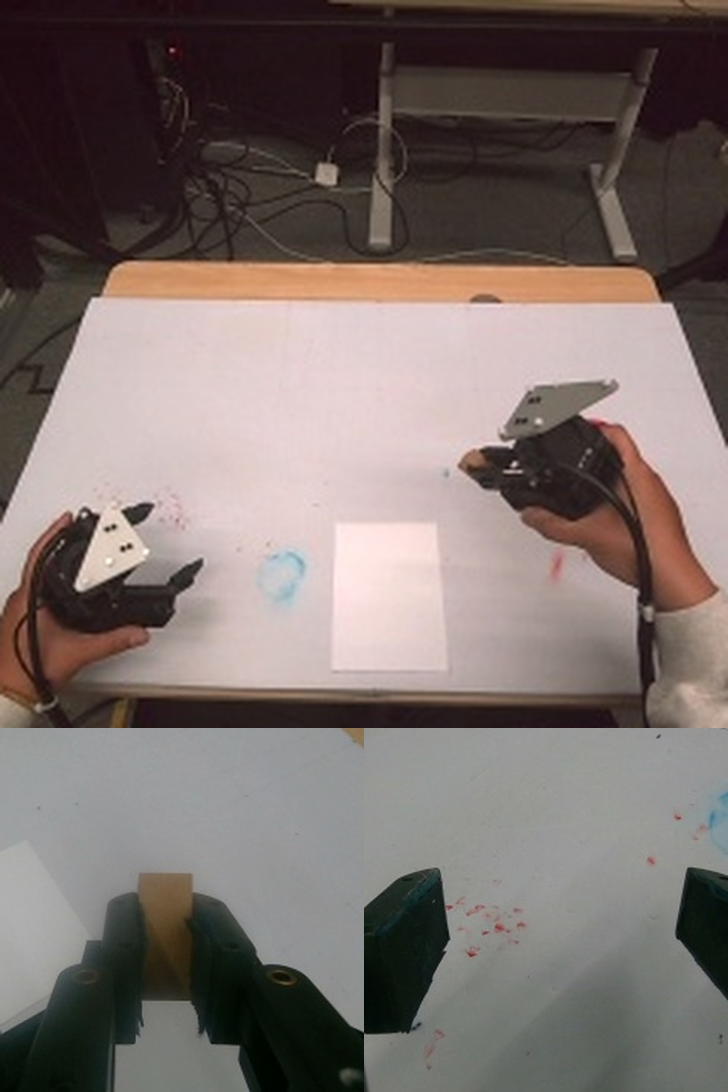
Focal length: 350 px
- pixel (301, 787) z-depth (cm): 32.4
- distance from camera to the small wooden block at pixel (165, 931) (cm): 9.8
- pixel (235, 1009) depth from viewpoint (cm): 8.0
- nearer to lens (pixel (96, 987) / pixel (179, 1038)): pixel (96, 987)
- distance the small wooden block at pixel (165, 931) to pixel (179, 1038) (cm): 13.1
- pixel (259, 1056) z distance from camera (cm): 7.1
